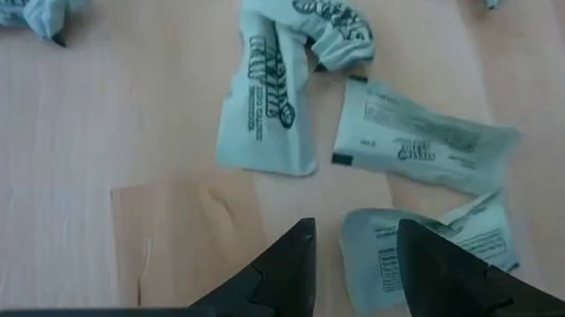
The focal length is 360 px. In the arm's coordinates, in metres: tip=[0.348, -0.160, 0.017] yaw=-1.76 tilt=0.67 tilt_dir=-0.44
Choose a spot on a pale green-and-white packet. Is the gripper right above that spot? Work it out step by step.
Pale green-and-white packet: pixel (472, 225)
Going straight down, the gripper lands at: (353, 236)
Error right in the picture ≈ 0.042 m
Error up in the picture ≈ 0.004 m
Picture right, in the arm's axes = (cos(yaw), sin(yaw)) = (cos(-1.76), sin(-1.76)) = (-0.188, -0.982)
Picture up, in the arm's axes = (-sin(yaw), cos(yaw)) = (0.982, -0.188)
Move = error right × picture right + error up × picture up = 0.042 × (-0.188, -0.982) + 0.004 × (0.982, -0.188) = (-0.004, -0.042) m
New position = tip + move = (0.348, -0.160) + (-0.004, -0.042) = (0.344, -0.202) m
Distance to move = √((-0.004)² + (-0.042)²) = 0.042 m
Lined up (within 0.02 m)? 0.042 ≥ 0.02, so no
